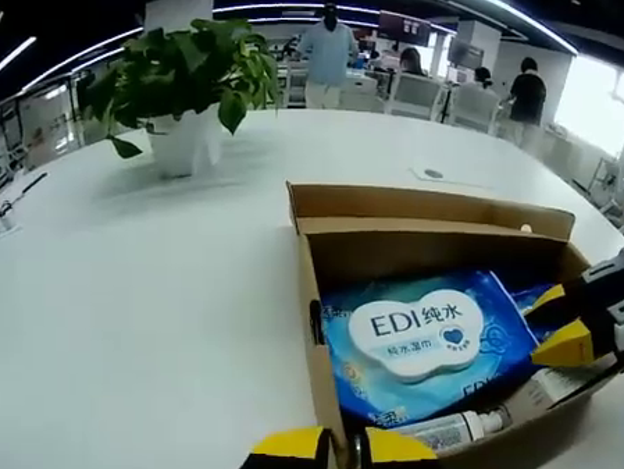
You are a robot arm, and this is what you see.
<question>please estimate depth for the point at (x=159, y=258)
(in cm)</question>
<answer>The distance between the lens and the point at (x=159, y=258) is 32.2 cm.</answer>
<question>Estimate depth: the point at (x=407, y=73). (in cm)</question>
<answer>Along the camera's viewing axis, the point at (x=407, y=73) is 218.6 cm out.</answer>
<question>Roughly how far is the point at (x=398, y=66) from the point at (x=339, y=121) in the actual scene in cm?</question>
<answer>From the point at (x=398, y=66) to the point at (x=339, y=121) it is 227.3 cm.</answer>
<question>Checking: how far is the point at (x=339, y=121) from my camera right now in cm?</question>
<answer>The camera's distance to the point at (x=339, y=121) comes out to 85.6 cm.</answer>
<question>how far away is the point at (x=377, y=434) from the camera in this shot
(in cm)</question>
<answer>Relative to the camera, the point at (x=377, y=434) sits at a depth of 8.5 cm.</answer>
